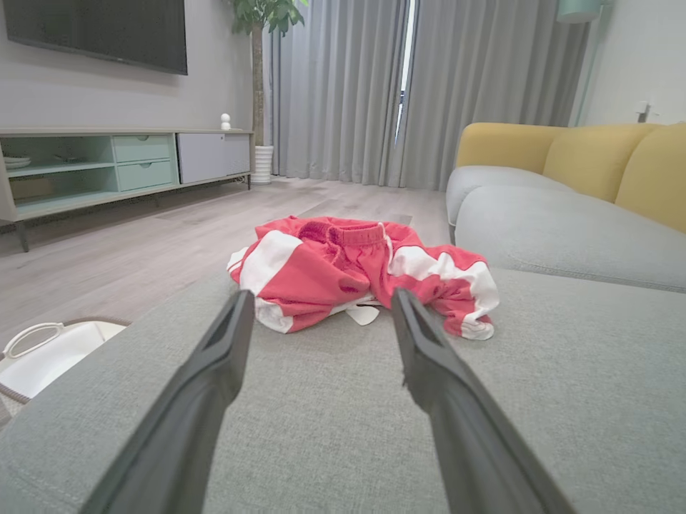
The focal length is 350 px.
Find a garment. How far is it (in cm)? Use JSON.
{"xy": [322, 265], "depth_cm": 30.8}
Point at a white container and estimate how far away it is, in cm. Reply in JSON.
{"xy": [52, 345], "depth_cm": 68.6}
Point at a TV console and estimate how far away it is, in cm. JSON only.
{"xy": [100, 165], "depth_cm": 173.7}
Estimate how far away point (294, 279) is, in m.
0.313
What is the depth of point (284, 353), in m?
0.295
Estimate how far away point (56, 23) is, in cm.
161.2
